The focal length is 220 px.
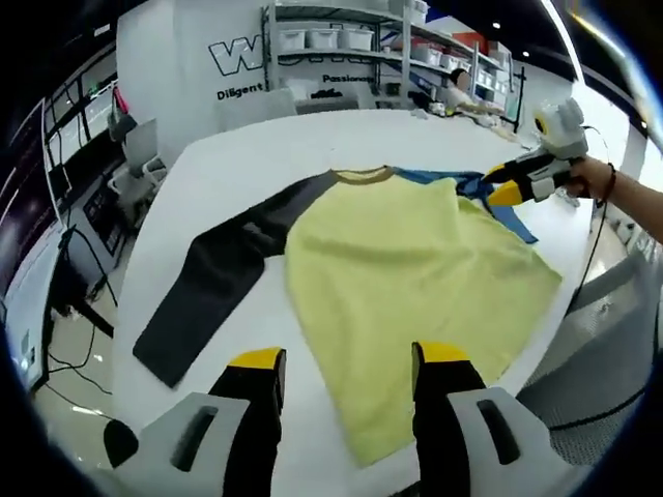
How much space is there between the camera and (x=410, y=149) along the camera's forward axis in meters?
0.54

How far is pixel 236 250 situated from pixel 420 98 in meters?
3.08

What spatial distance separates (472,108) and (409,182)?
2075 millimetres

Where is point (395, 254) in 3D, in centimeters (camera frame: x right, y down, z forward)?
(7.1, 0.7, 26.0)

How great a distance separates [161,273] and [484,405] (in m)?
0.36

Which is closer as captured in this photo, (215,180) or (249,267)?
(249,267)

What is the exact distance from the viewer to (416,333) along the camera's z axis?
0.19 m

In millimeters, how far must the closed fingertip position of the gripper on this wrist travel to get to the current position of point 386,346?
84

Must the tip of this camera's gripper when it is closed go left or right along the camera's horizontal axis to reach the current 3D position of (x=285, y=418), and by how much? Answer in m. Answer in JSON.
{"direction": "left", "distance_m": 0.039}

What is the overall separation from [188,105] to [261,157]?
223.5 cm

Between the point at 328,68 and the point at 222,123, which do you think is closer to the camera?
the point at 222,123

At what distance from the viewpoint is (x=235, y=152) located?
565 mm

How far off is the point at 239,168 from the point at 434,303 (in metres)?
0.50

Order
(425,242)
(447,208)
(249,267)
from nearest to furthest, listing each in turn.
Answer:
(249,267)
(425,242)
(447,208)

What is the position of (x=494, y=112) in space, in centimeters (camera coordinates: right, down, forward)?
(155.0, -133.6, 141.1)

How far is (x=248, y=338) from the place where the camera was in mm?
189

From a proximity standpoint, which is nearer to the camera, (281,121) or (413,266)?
(413,266)

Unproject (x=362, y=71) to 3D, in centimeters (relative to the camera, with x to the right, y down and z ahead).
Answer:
(35.0, -240.6, 226.1)

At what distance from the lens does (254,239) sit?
249 mm

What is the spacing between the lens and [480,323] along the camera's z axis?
0.615 ft

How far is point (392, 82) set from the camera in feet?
7.89

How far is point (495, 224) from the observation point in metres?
0.30

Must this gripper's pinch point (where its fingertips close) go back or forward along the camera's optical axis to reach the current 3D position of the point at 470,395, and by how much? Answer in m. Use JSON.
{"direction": "back", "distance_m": 0.072}

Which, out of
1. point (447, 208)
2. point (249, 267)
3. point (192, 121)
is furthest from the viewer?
point (192, 121)

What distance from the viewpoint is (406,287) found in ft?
0.74

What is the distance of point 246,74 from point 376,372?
279.1 centimetres

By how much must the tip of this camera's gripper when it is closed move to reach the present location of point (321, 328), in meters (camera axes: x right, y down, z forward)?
(-0.011, 0.025, 0.073)
